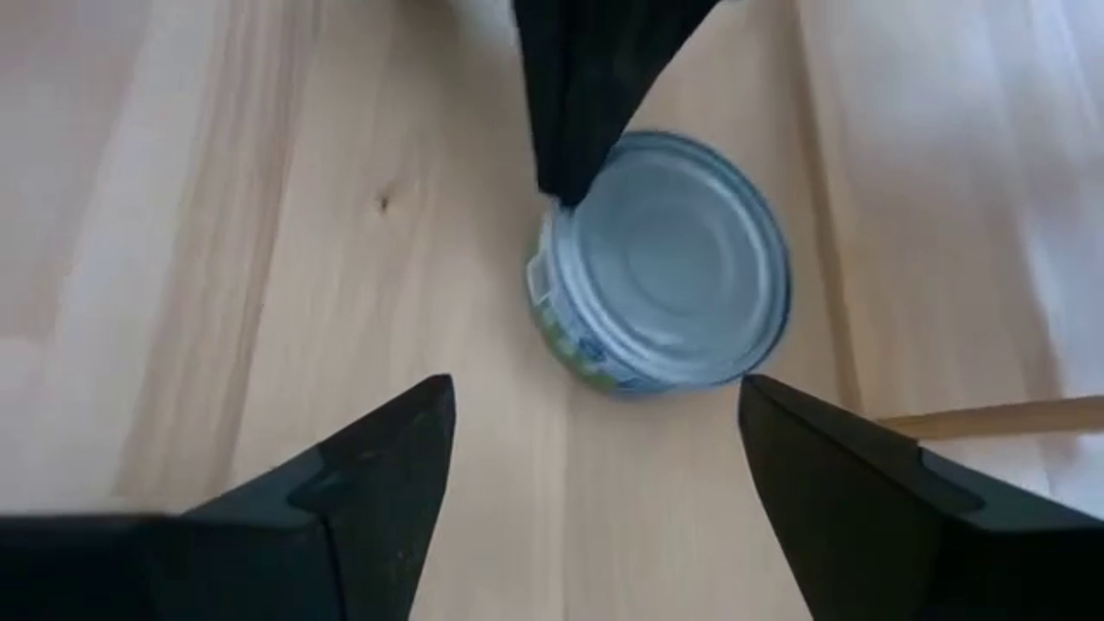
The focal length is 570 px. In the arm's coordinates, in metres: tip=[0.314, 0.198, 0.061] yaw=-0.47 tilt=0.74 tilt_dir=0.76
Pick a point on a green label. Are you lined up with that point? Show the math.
Green label: at (589, 354)
Going straight down, the gripper lands at: (517, 443)
Gap right in the picture ≈ 0.016 m
Gap up in the picture ≈ 0.024 m
Picture right, in the arm's axes = (cos(yaw), sin(yaw)) = (cos(-0.47), sin(-0.47)) = (0.892, -0.453)
Picture up, in the arm's axes = (-sin(yaw), cos(yaw)) = (0.453, 0.892)
Move = gap right * picture right + gap up * picture up = 0.016 * (0.892, -0.453) + 0.024 * (0.453, 0.892) = (0.025, 0.014) m
Target = tip + move = (0.314, 0.198) + (0.025, 0.014) = (0.339, 0.212) m
Distance to move = sqrt(0.025^2 + 0.014^2) = 0.029 m
Lined up (within 0.02 m)? 0.029 >= 0.02, so no
